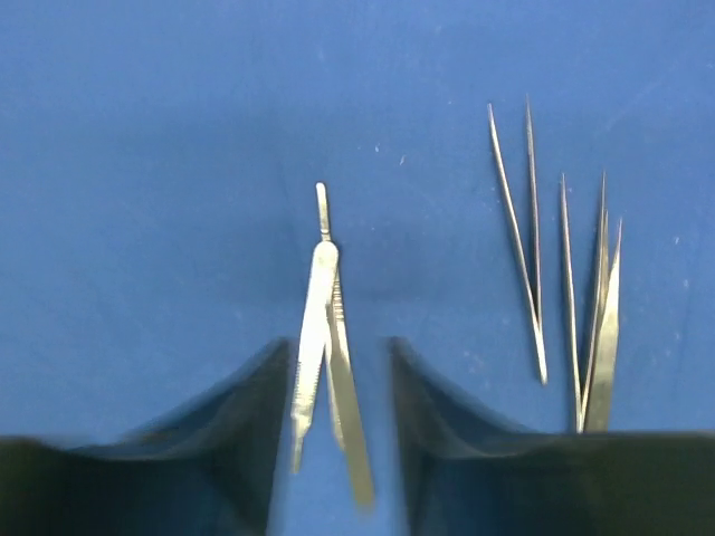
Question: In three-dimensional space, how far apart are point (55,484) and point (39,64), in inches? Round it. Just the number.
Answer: 9

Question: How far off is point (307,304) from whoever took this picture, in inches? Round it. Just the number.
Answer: 8

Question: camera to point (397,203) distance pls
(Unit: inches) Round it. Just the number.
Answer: 8

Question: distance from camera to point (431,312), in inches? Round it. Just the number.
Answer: 8

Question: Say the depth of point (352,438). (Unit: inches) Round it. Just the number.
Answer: 9

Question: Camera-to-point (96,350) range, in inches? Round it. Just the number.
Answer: 9

